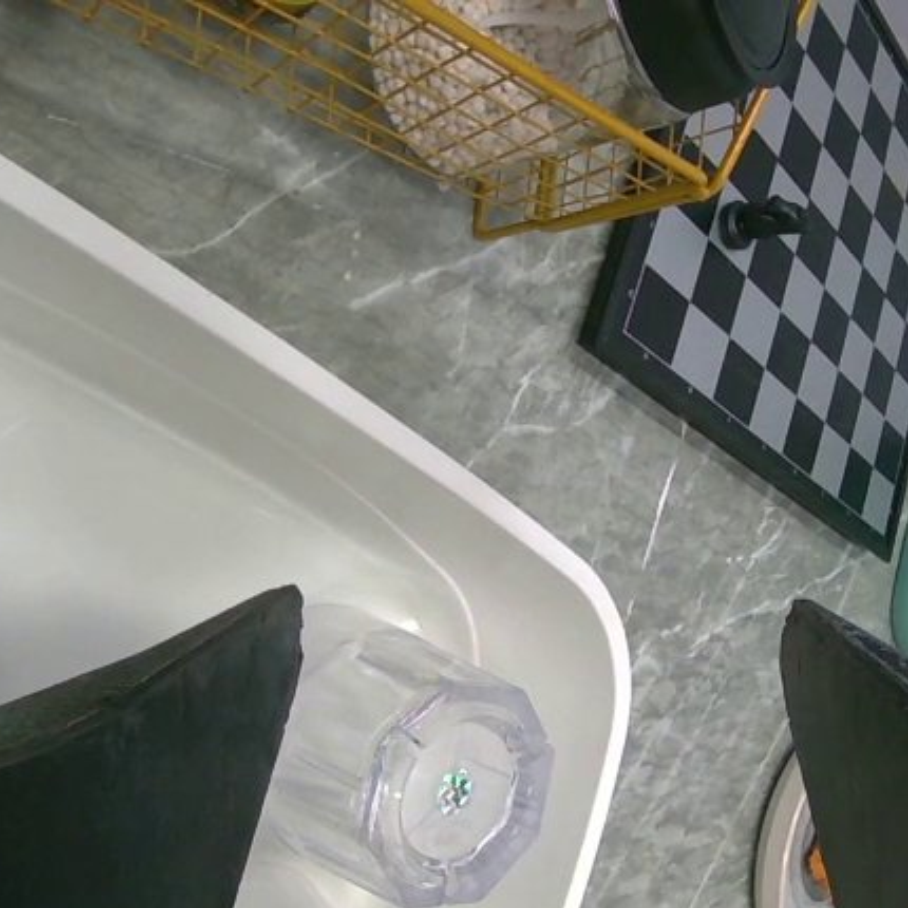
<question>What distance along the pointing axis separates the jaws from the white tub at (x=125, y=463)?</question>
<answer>0.08m.</answer>
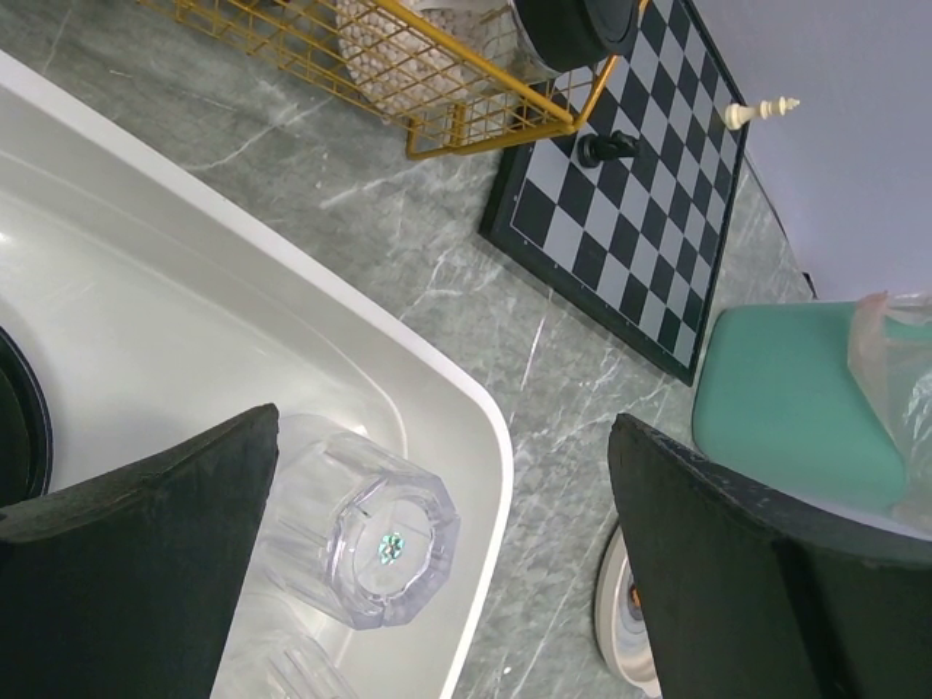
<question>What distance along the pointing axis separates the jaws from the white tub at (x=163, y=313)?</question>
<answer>0.08m.</answer>
